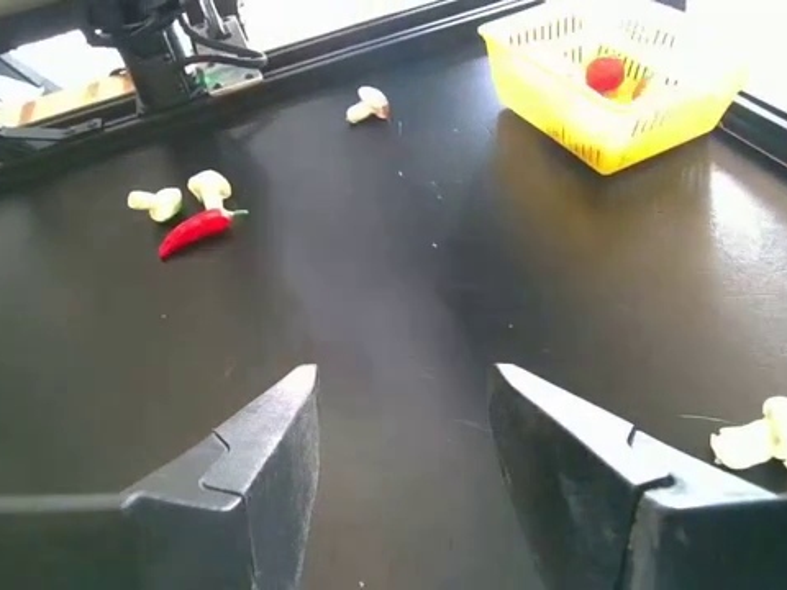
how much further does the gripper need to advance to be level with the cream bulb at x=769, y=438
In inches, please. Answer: 3
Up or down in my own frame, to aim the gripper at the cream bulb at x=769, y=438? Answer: down
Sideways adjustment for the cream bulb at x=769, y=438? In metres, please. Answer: 0.15 to the right
